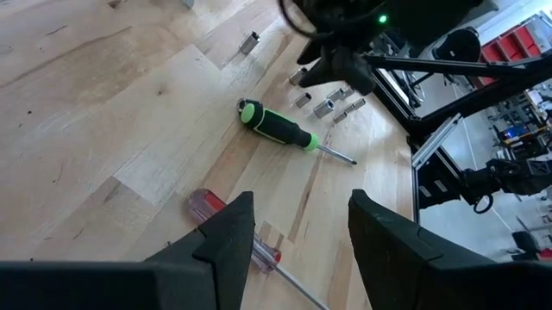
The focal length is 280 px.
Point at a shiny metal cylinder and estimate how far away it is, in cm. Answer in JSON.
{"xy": [250, 42], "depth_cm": 37.6}
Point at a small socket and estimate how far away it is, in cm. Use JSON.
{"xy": [304, 99], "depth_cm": 40.1}
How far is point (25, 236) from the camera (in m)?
0.16
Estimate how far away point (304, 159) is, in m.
0.36
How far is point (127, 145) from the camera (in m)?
0.23
